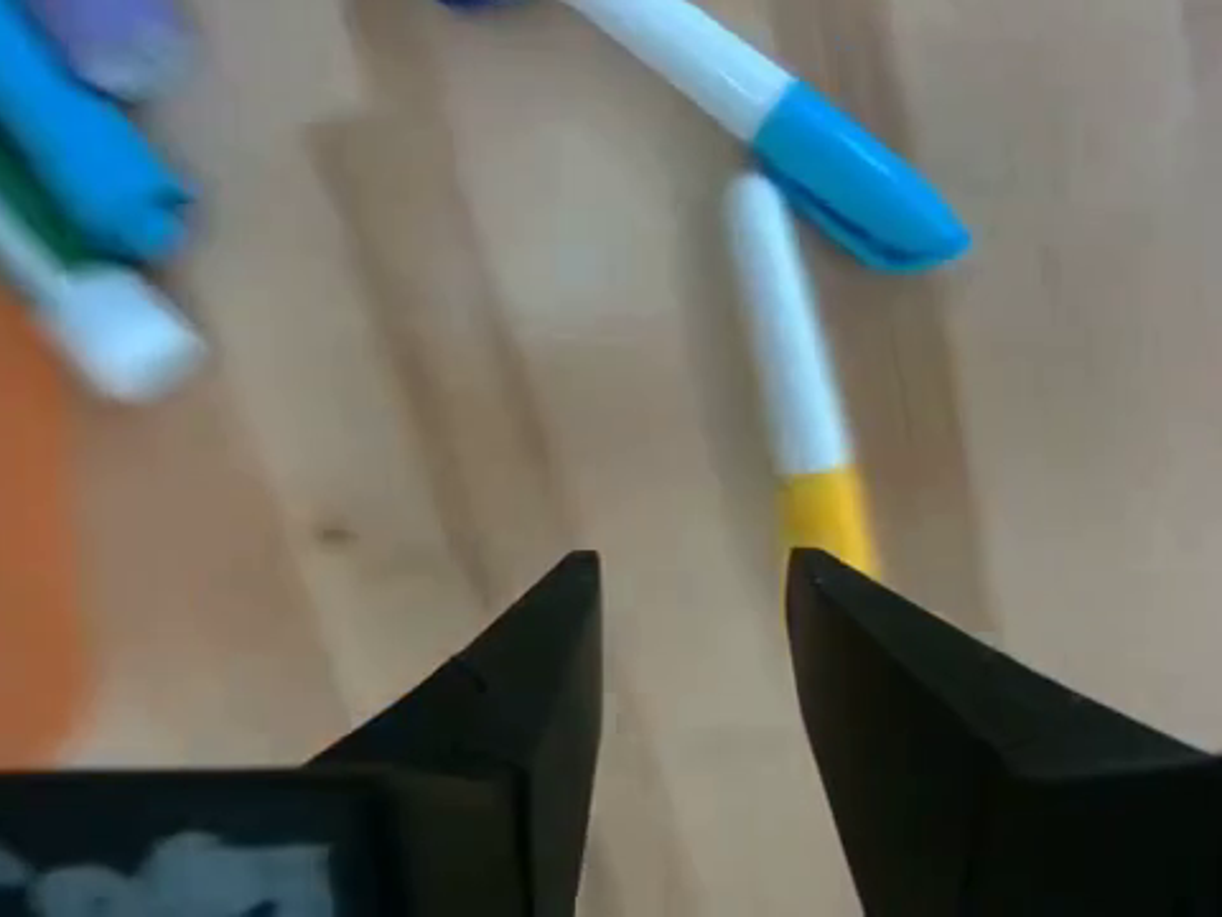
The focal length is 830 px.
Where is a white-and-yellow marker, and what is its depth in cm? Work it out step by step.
Location: (793, 383)
Edges: (759, 385), (834, 371)
Size in pixels = √((834 − 759)² + (385 − 371)²) = 76 px
Physical size ≈ 1.3 cm
Depth = focal length × physical size / size in pixels = 830 × 1.3 / 76 = 14.2 cm
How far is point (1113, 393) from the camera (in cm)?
14.5
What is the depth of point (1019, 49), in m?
0.133
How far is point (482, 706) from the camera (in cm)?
6.7
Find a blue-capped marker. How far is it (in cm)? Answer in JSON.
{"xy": [803, 141], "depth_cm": 13.1}
